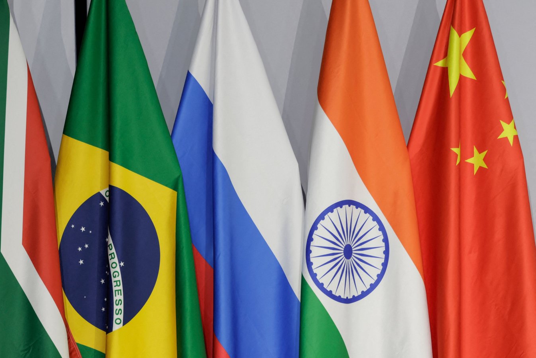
From where the picture was taken, the large yellow star located at (457, 58) is about 7.2 ft away.
A straight line from the surface at (213, 53) to the large yellow star located at (457, 58) would be 2.0 ft long.
The real-world distance between the surface at (341, 32) and the surface at (265, 285) is approximately 2.2 ft.
Seen from the camera, the surface at (18, 213) lies at a depth of 7.2 ft.
In this image, the depth of the surface at (213, 53) is roughly 7.6 ft.
